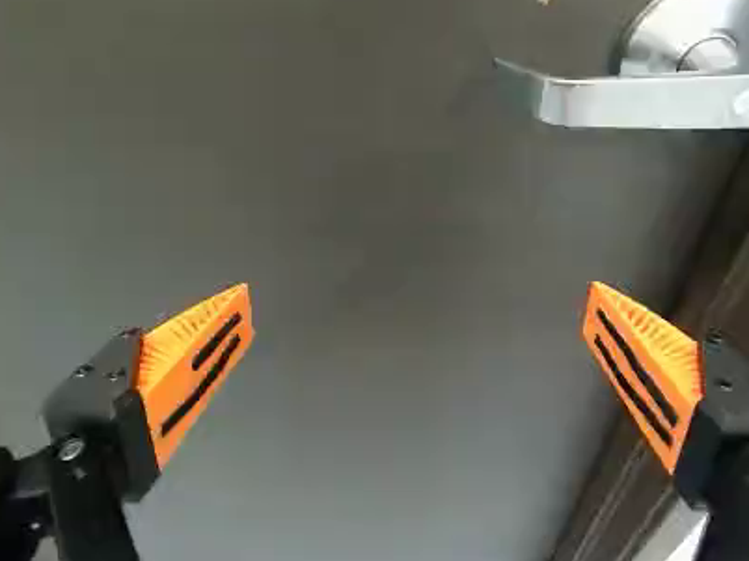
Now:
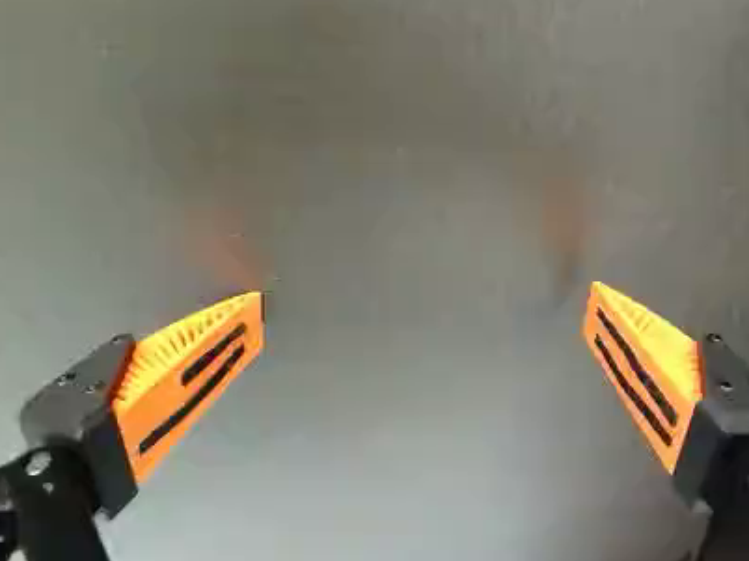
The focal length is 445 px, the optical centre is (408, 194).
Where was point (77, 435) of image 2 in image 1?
on the gripper
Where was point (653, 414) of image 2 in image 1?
on the gripper
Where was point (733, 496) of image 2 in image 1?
on the gripper
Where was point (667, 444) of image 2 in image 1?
on the gripper
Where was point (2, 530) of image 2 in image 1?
on the gripper
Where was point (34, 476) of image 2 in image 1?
on the gripper
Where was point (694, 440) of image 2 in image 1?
on the gripper
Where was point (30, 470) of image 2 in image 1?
on the gripper
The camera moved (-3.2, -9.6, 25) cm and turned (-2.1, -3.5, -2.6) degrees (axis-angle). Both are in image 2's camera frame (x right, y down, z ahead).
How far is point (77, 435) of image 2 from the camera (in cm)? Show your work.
In image 1: it moves with the camera, so can't triangulate
Depth by eye ≈ 9.9 cm
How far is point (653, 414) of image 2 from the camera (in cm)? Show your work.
In image 1: it moves with the camera, so can't triangulate
Depth by eye ≈ 13.4 cm
